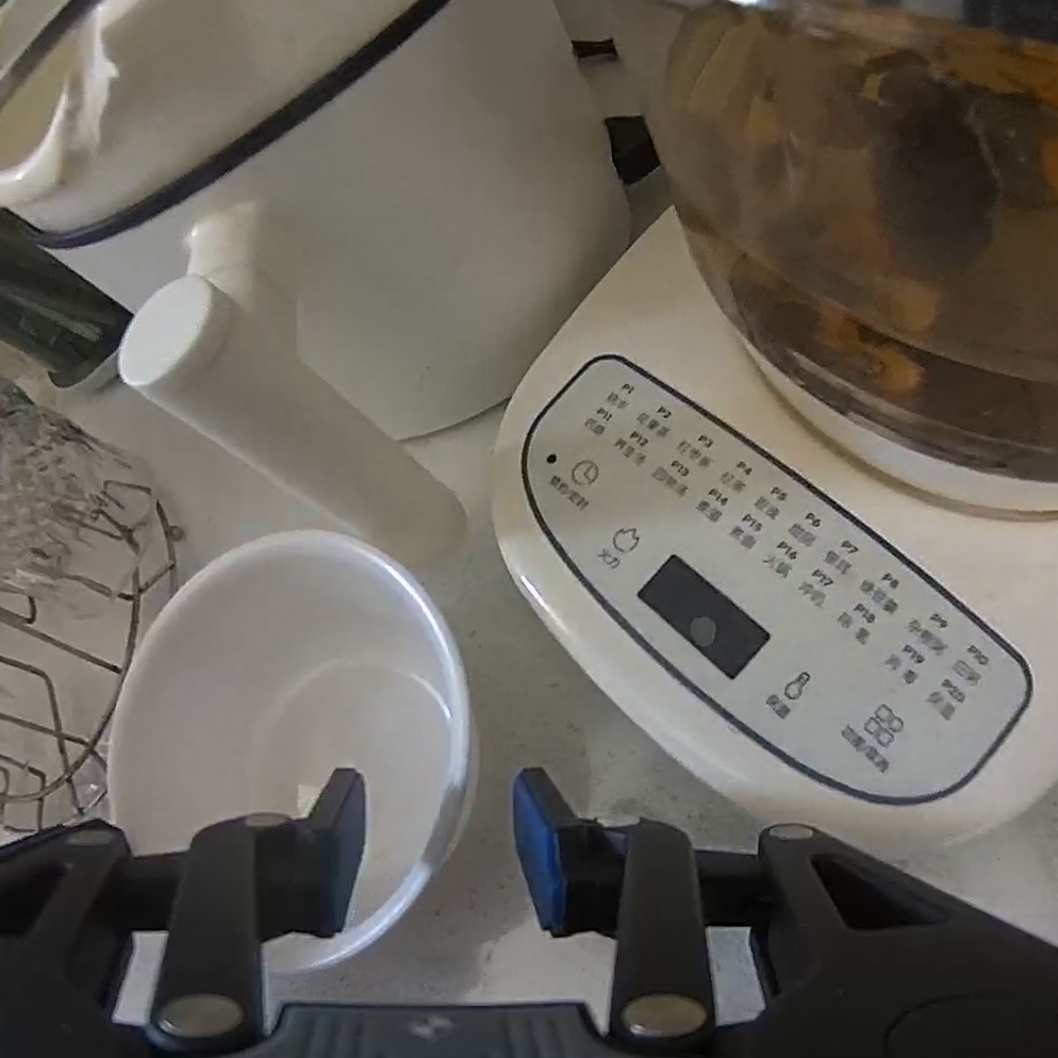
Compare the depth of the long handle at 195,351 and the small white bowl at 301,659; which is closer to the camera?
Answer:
the long handle
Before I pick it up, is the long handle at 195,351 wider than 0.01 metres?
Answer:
yep
